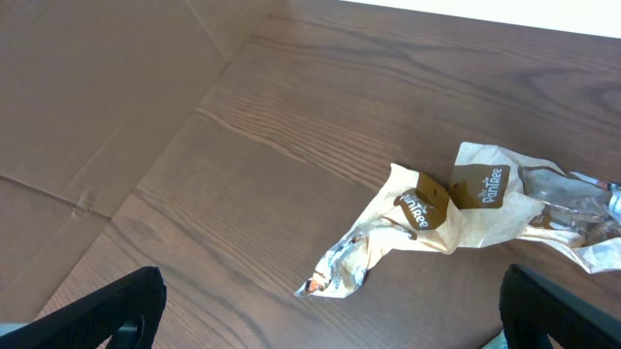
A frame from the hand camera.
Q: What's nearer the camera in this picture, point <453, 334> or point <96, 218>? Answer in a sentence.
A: When point <453, 334> and point <96, 218> are compared by distance to the camera, the closer is point <453, 334>.
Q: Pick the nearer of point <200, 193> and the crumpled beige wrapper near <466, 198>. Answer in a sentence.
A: Looking at point <200, 193> and the crumpled beige wrapper near <466, 198>, what sits nearer the lens is the crumpled beige wrapper near <466, 198>.
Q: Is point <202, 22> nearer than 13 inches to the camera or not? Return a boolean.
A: false
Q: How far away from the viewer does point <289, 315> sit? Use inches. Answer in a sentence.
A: The distance between the lens and point <289, 315> is 16.0 inches.
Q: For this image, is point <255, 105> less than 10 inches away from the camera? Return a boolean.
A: false
